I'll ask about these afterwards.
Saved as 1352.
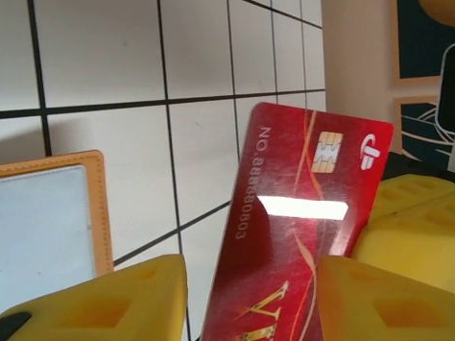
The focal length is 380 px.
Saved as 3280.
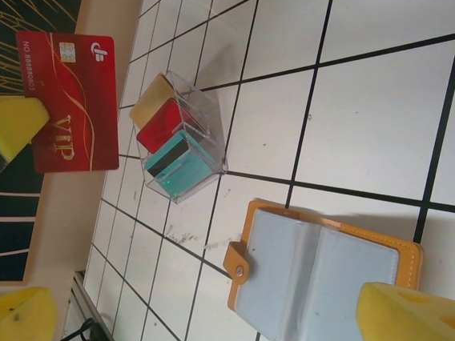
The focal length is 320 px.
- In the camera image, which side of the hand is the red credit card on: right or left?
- left
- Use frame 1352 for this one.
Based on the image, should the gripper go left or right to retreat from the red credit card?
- left
